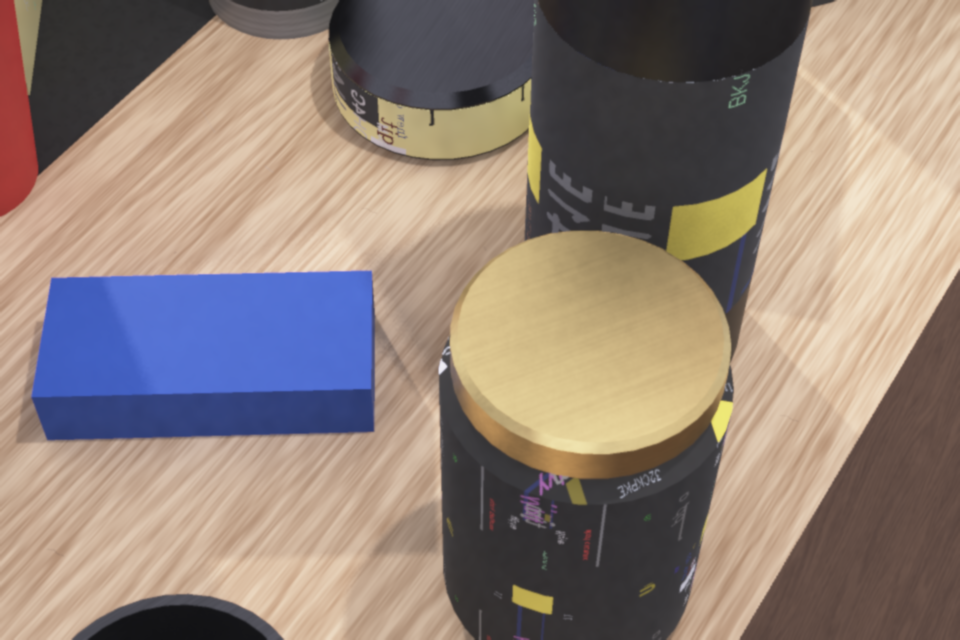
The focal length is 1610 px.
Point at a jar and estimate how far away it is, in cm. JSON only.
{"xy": [580, 439], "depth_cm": 38.4}
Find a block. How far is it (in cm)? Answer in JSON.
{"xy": [207, 355], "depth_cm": 52.2}
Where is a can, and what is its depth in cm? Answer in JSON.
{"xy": [433, 73], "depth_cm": 58.9}
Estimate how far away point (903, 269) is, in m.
0.58
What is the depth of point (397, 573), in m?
0.50
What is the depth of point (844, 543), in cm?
149.8
